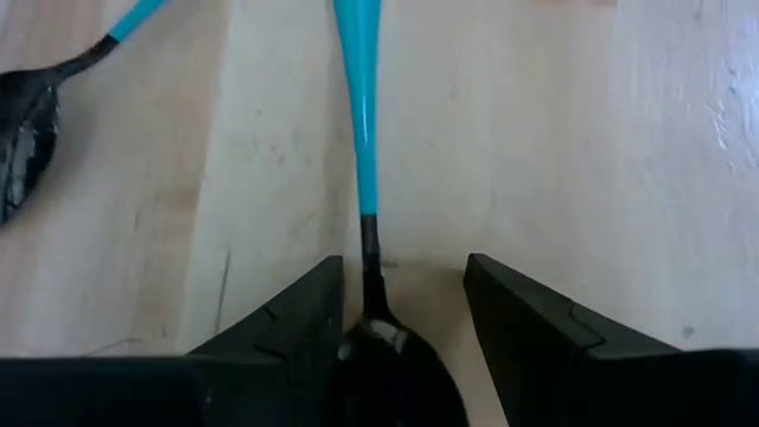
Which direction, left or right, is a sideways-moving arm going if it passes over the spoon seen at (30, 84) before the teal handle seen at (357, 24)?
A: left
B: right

B

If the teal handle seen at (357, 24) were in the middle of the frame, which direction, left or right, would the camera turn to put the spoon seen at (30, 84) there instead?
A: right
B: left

B

